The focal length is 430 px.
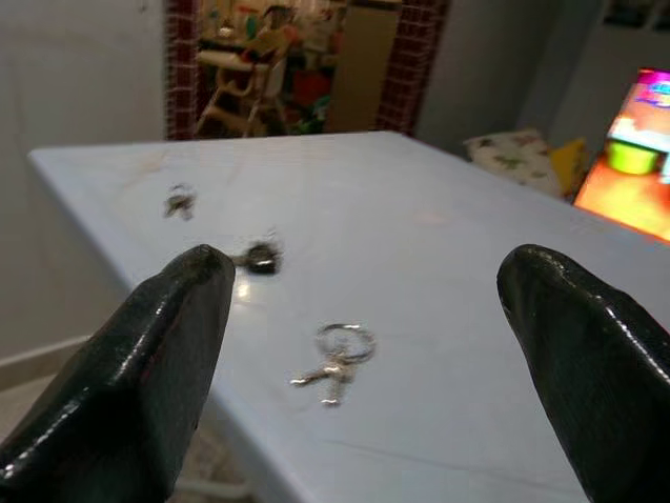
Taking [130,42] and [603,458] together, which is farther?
[130,42]

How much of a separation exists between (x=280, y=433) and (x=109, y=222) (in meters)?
0.302

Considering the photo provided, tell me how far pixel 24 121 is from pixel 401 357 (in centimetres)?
93.2

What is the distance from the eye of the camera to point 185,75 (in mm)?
992

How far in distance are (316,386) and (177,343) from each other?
0.236 metres

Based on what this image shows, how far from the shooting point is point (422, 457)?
10.17 inches

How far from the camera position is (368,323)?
14.42 inches

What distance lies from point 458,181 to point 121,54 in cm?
76.4

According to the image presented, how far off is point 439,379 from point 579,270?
25.6 centimetres

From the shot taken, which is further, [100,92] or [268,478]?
[100,92]

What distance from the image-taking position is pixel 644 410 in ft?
0.200

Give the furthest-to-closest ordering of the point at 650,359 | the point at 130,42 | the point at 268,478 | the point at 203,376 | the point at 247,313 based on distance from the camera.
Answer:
the point at 130,42
the point at 247,313
the point at 268,478
the point at 203,376
the point at 650,359

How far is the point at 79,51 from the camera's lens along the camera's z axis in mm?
869

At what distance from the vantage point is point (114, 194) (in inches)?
19.40

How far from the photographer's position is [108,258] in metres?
0.382

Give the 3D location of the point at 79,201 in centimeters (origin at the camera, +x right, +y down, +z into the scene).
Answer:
(-27.9, -5.5, 46.4)

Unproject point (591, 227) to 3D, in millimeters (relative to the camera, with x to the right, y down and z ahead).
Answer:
(493, -46, 821)

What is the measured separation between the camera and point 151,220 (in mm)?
456

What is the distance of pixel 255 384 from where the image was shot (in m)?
0.285

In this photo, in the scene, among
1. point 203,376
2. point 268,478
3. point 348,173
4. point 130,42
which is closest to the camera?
point 203,376

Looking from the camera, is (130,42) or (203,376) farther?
(130,42)

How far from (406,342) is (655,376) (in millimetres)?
297

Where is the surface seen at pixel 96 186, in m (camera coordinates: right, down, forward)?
(-0.283, -0.077, 0.504)
